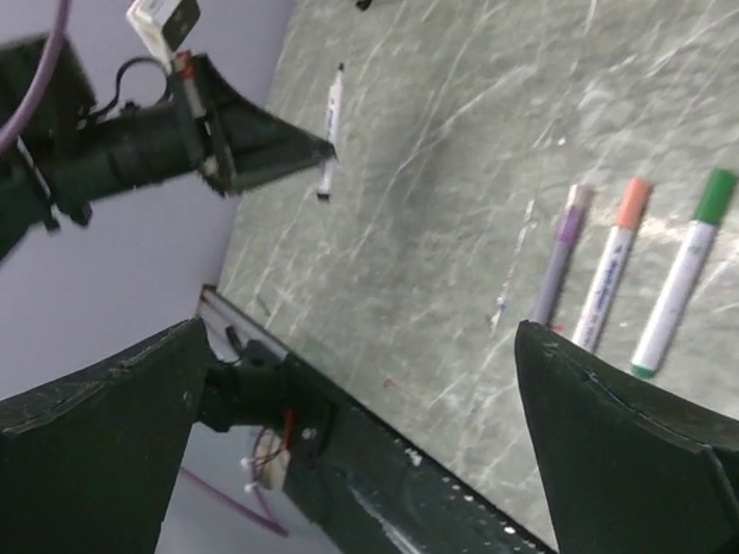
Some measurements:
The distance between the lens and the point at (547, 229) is 38.2 centimeters.
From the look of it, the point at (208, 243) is 82.3 centimeters from the camera.
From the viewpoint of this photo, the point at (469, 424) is 40.8 centimeters away.
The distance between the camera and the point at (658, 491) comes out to 7.2 centimeters.
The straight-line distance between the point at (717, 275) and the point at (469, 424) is 19.6 centimeters.
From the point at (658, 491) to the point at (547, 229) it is 32.8 centimeters.
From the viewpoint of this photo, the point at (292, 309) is 63.5 centimeters away.
